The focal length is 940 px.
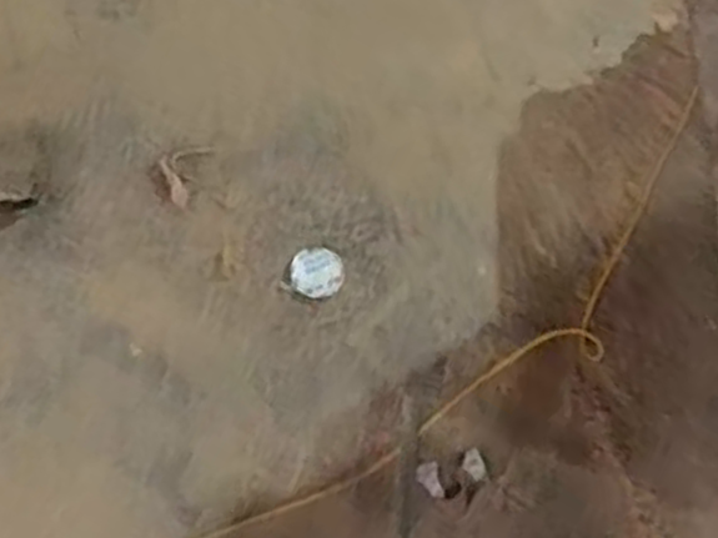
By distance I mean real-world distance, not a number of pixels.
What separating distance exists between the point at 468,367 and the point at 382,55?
59.5 cm

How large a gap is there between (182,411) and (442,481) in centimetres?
42.2

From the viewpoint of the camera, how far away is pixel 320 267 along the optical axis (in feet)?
5.124

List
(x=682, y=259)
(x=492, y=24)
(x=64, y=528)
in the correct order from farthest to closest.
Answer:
(x=492, y=24) > (x=682, y=259) > (x=64, y=528)

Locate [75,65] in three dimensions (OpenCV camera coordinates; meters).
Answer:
(-0.515, -0.369, 1.685)

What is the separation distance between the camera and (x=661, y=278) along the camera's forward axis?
1.630 m

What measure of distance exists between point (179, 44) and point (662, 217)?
912mm

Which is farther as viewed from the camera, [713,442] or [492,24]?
[492,24]

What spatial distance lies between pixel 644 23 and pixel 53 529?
1.368 m

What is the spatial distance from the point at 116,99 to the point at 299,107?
0.330 metres

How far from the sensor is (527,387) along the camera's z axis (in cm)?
152.1

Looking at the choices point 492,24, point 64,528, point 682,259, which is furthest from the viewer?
point 492,24

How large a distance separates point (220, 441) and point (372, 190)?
49.9 cm

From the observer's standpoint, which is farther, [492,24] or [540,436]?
[492,24]

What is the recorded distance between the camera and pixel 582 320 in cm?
156.2

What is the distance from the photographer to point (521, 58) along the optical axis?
1759mm

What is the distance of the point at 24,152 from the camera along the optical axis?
1.605 meters

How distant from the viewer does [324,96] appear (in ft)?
5.463

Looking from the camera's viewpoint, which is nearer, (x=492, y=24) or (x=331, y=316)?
(x=331, y=316)

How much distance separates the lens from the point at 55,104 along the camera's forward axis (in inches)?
65.21

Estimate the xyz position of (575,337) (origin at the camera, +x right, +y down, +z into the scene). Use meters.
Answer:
(0.348, 0.112, 1.543)

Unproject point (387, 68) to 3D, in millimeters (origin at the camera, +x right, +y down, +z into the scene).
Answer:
(50, -364, 1708)

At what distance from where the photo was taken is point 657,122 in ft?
5.620
